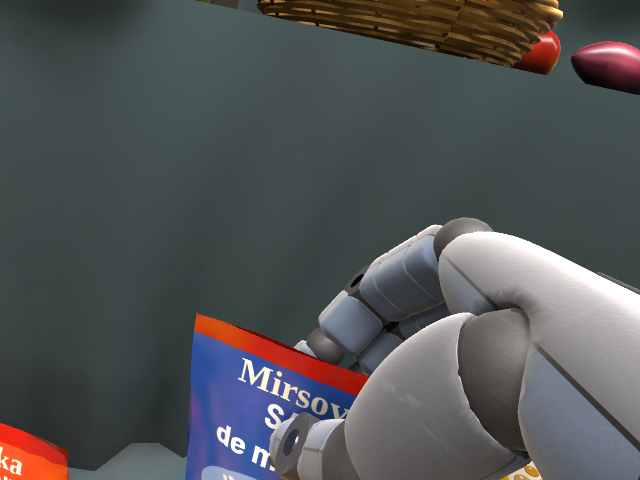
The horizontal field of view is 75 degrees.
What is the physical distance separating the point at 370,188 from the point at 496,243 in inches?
6.21

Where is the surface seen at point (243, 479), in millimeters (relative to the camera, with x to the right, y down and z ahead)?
(-27, 85, 147)

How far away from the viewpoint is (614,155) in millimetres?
270

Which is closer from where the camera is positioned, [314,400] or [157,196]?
[314,400]

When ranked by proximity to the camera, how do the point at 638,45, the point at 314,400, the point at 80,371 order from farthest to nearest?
the point at 638,45 > the point at 80,371 > the point at 314,400

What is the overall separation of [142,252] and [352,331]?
13.3 centimetres

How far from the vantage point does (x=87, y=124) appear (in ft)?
0.66

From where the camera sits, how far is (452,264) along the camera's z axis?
9.6cm

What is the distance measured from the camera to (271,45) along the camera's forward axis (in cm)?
20.4

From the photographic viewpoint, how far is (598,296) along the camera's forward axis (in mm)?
62

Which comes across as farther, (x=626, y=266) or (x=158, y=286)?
(x=626, y=266)

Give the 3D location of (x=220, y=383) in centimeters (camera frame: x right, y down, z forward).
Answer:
(-3.4, 4.9, 14.2)

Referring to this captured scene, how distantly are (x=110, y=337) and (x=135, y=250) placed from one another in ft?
0.18

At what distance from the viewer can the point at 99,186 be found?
21.1cm

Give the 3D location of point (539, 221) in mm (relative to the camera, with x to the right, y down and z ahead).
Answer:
(147, -12, 278)

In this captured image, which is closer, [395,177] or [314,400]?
[314,400]

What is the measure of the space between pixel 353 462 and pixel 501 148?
8.74 inches

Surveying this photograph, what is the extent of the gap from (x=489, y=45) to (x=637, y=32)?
42.3 cm

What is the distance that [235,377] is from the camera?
0.14 m

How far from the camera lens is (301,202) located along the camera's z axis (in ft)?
0.76

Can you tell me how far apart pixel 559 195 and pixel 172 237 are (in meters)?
0.24

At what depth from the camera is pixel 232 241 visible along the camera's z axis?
238mm

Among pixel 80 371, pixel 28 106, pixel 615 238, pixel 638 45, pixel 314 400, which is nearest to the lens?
pixel 314 400
